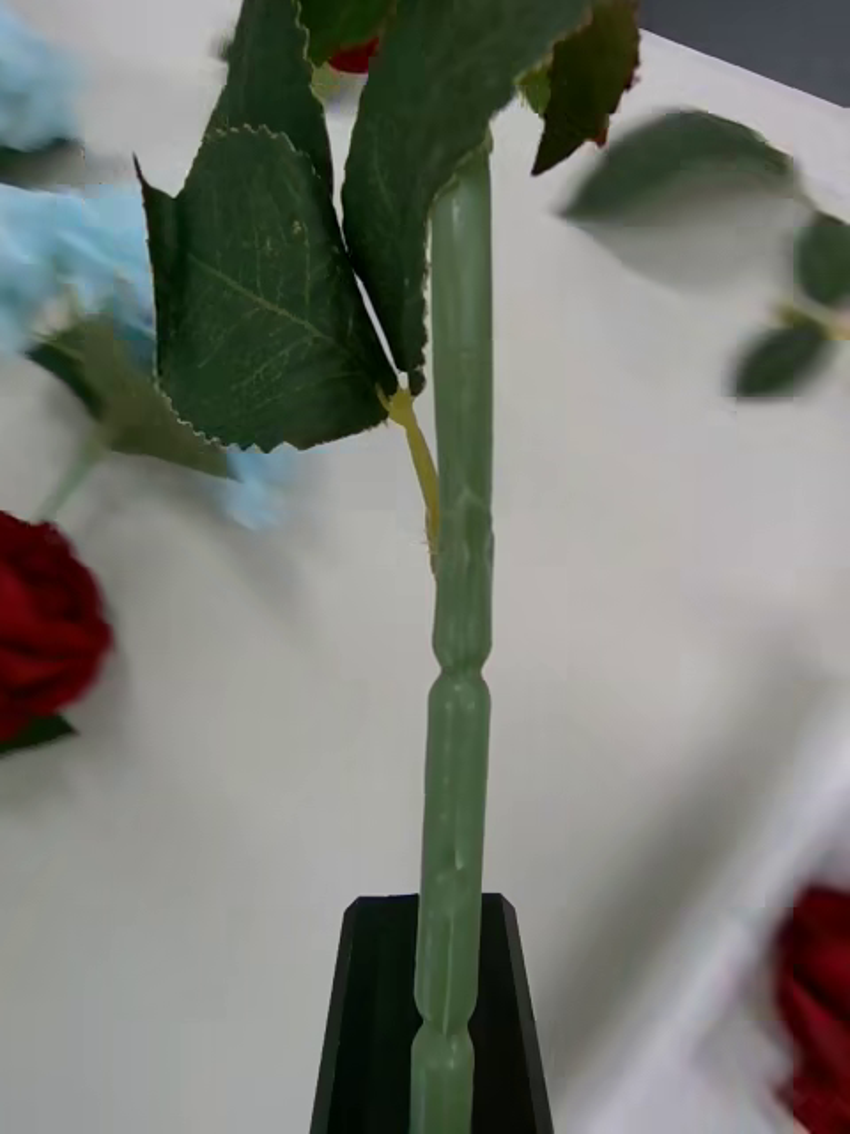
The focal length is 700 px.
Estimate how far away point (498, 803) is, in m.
0.27
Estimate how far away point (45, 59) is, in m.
0.35
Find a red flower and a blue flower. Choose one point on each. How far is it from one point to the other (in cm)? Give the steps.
Red flower: at (54, 631), depth ≈ 28.2 cm
Blue flower: at (36, 93), depth ≈ 36.2 cm
Gap in the image plane ≈ 28.1 cm
Depth gap = 36.2 − 28.2 = 8.0 cm
Distance = √(gap in the image plane² + depth gap²) = √(28.1² + 8.0²) = 29.2 cm
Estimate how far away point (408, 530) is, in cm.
31.1
